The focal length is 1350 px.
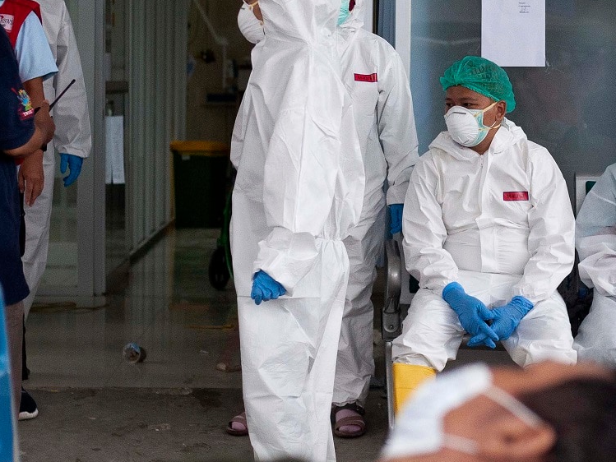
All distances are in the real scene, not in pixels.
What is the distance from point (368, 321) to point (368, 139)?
0.72 metres

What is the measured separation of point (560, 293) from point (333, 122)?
1248 mm

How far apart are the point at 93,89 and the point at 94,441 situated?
3178 mm

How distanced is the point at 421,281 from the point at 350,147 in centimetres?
54

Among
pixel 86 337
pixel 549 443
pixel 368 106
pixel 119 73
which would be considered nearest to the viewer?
pixel 549 443

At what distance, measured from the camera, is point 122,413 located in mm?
5076

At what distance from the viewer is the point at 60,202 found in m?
7.42

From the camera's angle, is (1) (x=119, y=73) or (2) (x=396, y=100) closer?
(2) (x=396, y=100)

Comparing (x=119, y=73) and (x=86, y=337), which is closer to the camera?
(x=86, y=337)

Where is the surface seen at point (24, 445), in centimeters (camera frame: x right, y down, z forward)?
(-93, 70, 460)

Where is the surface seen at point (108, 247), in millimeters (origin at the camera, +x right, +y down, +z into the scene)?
(-1160, 95, 8075)

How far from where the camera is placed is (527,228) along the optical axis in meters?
4.42

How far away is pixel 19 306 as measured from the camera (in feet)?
13.0

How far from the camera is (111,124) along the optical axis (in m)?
7.72

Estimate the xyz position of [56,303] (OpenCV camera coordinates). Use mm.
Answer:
(-1367, 394, 7588)

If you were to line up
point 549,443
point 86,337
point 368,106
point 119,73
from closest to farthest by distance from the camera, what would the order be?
point 549,443 < point 368,106 < point 86,337 < point 119,73

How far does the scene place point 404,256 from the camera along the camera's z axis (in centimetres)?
445

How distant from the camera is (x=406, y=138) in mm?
4885

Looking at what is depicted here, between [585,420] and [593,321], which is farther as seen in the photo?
[593,321]

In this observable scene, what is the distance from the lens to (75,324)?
6.94 m

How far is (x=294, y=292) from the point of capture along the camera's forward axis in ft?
12.6

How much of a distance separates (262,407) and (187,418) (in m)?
1.14

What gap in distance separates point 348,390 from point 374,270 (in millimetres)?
504
